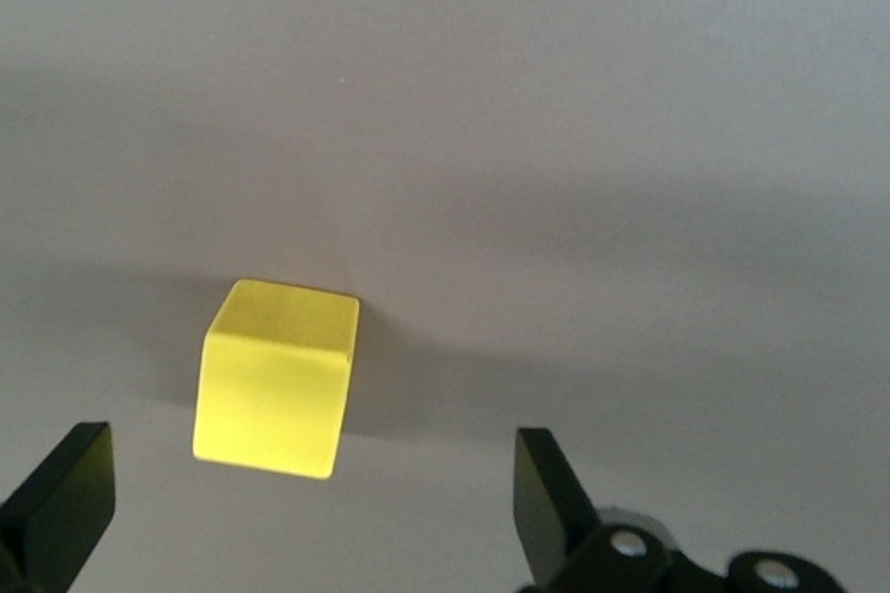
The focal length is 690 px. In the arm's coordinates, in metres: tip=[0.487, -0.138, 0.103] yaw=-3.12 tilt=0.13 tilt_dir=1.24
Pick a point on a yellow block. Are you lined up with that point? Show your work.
Yellow block: pixel (280, 342)
Where the gripper would land: (348, 280)
Gap right in the image ≈ -0.020 m
Gap up in the image ≈ -0.005 m
Image right, in the arm's axes = (cos(yaw), sin(yaw)) = (cos(-3.12), sin(-3.12)) = (-1.000, -0.022)
Image up, in the arm's axes = (-sin(yaw), cos(yaw)) = (0.022, -1.000)
Move = gap right × image right + gap up × image up = -0.020 × (-1.000, -0.022) + (-0.005) × (0.022, -1.000) = (0.020, 0.005) m
Goal = tip + move = (0.487, -0.138) + (0.020, 0.005) = (0.507, -0.133) m
Distance to move = √(0.020² + 0.005²) = 0.021 m
Lined up (within 0.02 m)? 0.021 ≥ 0.02, so no
